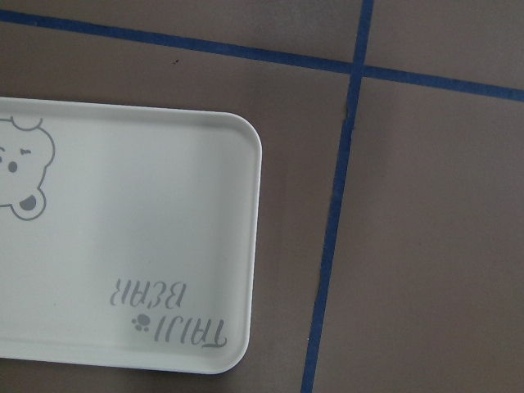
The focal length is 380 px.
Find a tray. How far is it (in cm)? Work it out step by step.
Pixel: (129, 202)
Endpoints: (114, 365), (132, 106)
Apparent span = √((132 − 114)² + (365 − 106)²) = 260 px
Physical span ≈ 22.8 cm
Distance = focal length × physical span / apparent span = 380 × 22.8 / 260 = 33.3 cm
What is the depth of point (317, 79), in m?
0.34
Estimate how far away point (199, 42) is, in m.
0.34
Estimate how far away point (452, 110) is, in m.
0.34
